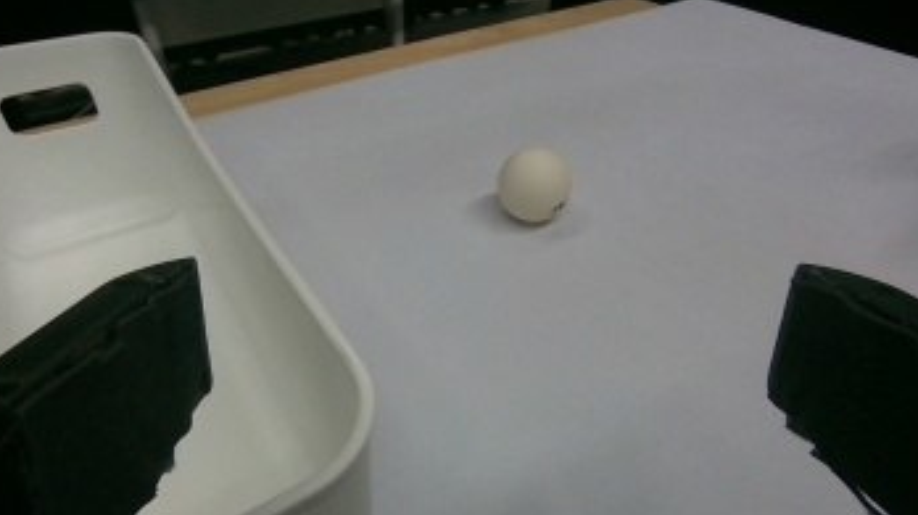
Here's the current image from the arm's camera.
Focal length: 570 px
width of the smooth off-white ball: 1.5 inches
